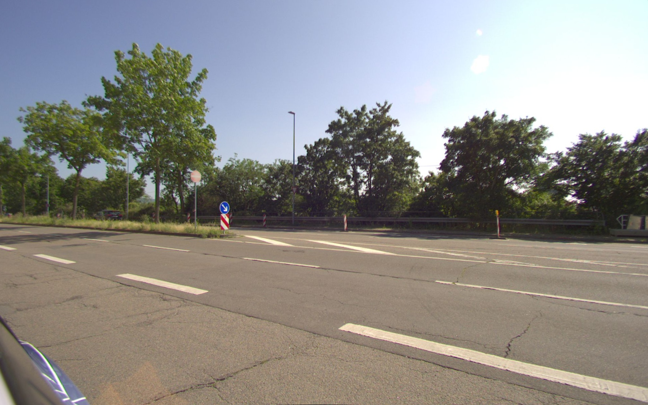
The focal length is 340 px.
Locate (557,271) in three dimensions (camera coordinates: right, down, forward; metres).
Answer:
(5.08, 1.45, 7.18)

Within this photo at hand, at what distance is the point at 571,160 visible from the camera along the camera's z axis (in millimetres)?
20392

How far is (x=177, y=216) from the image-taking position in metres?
42.2

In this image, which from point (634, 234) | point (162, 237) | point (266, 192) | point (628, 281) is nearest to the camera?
point (628, 281)

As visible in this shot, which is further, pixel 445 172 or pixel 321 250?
pixel 445 172

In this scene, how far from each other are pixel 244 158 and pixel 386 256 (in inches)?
1215

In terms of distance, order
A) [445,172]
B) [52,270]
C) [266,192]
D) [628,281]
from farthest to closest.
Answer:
1. [266,192]
2. [445,172]
3. [52,270]
4. [628,281]

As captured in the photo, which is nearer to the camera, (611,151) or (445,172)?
(611,151)

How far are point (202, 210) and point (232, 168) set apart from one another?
641 cm

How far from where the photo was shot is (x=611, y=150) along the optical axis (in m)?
18.3

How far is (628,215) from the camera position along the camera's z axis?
61.5ft

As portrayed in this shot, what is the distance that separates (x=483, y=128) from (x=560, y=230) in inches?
293

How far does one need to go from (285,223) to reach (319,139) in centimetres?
828

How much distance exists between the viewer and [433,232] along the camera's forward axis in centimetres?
2134

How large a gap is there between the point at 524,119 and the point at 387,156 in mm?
9633

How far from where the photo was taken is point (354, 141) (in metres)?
28.7

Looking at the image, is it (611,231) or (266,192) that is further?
(266,192)

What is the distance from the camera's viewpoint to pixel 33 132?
1093 inches

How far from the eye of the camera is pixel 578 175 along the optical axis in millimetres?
20427

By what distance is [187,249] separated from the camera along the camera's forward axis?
11814 millimetres

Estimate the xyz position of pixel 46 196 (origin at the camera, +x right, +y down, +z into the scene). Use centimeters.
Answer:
(-5617, -99, 6940)

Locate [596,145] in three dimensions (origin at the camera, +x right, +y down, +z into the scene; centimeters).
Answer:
(1674, -325, 2034)

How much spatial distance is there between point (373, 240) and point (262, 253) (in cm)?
562
